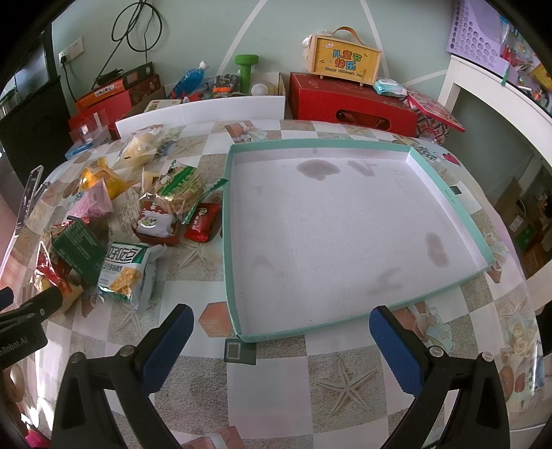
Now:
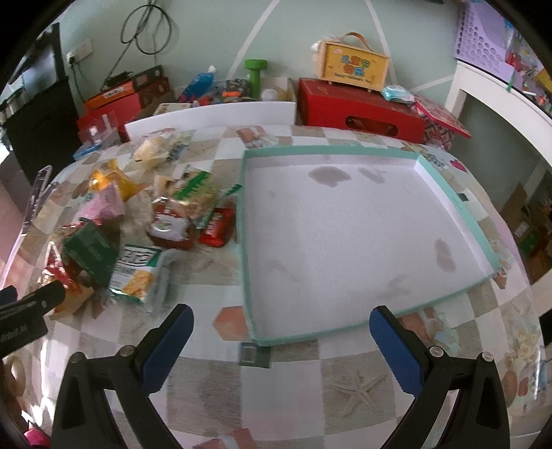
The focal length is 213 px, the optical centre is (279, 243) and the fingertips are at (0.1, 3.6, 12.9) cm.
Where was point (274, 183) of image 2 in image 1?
[260, 177]
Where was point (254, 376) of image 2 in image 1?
[240, 374]
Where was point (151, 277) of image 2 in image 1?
[137, 274]
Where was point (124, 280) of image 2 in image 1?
[111, 277]
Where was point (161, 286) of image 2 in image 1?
[147, 282]
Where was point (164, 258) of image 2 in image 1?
[149, 254]
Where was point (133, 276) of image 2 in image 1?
[120, 273]
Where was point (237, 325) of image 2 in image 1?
[222, 321]
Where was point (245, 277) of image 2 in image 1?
[229, 273]
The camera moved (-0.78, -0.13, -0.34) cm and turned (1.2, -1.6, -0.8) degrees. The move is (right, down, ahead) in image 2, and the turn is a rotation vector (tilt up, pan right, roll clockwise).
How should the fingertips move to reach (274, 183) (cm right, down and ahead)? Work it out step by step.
In image 1: (260, 177)
Lens distortion: small
Without the rotation = (260, 177) rotated by (-1.2, 1.6, 0.8) degrees = (267, 182)
Parallax in x = 267 - 274 = -7 px, too small to triangulate
Estimated depth ~ 26.0 cm
Right of the camera ~ -0.7 cm
Down from the camera ~ -7.6 cm
From the fingertips = (right, down, depth) - fingertips = (-0.7, -7.6, 26.0) - (0.1, 3.6, 12.9) = (-0.8, -11.2, 13.1) cm
Between the fingers? no
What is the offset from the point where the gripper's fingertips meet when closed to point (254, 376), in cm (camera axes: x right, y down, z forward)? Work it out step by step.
In image 1: (240, 374)
Lens distortion: too large to triangulate
Estimated depth ~ 13.8 cm
Right of the camera ~ -1.9 cm
Down from the camera ~ 10.1 cm
From the fingertips = (right, down, depth) - fingertips = (-1.9, 10.1, 13.8) - (0.1, 3.6, 12.9) = (-2.0, 6.5, 0.9) cm
Between the fingers? no
